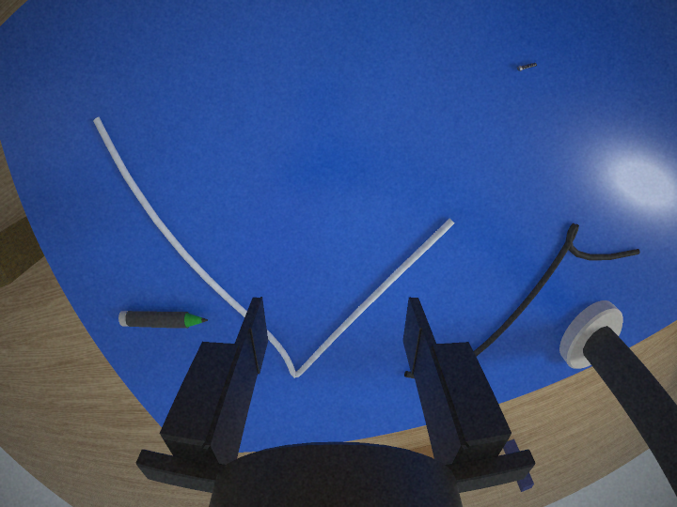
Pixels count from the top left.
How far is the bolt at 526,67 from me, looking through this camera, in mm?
~190mm
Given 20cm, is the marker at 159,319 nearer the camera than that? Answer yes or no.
no
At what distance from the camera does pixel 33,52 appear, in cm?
~15.7cm
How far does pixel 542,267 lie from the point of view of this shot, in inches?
~10.6in
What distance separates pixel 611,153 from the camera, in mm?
~222mm
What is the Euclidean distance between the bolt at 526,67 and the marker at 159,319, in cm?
~35.8cm
